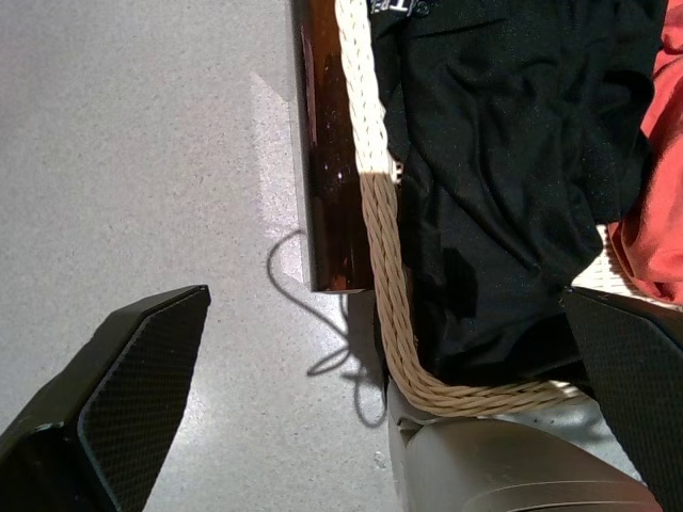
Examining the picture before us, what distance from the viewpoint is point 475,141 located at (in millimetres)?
242

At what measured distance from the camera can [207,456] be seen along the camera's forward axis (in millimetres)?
628

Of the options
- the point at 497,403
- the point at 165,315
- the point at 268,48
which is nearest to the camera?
the point at 165,315

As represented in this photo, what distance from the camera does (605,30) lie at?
0.240 m

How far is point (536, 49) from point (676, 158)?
10.7 cm

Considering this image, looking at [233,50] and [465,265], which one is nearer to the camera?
[465,265]

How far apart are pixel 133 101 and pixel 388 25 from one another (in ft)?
1.635

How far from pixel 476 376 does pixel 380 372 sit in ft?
1.304

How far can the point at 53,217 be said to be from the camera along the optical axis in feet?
2.007

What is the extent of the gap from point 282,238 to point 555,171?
0.430 meters

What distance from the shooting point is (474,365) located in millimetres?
234

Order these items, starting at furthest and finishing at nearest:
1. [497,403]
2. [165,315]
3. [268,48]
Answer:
[268,48]
[497,403]
[165,315]

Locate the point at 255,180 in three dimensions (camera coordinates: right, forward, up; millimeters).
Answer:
(-118, 600, 113)

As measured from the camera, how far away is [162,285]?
23.90 inches

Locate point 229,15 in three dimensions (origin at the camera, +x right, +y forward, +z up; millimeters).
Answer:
(-151, 579, 342)

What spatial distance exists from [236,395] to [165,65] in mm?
490

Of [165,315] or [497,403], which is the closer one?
[165,315]

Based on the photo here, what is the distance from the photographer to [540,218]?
9.47 inches

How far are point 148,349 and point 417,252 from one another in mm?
184

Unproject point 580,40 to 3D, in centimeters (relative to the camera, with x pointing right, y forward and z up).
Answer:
(13.9, 23.8, 12.7)

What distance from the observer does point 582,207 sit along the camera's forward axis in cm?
24.1

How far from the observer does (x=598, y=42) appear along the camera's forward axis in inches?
9.44

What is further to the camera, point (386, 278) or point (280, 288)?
point (280, 288)
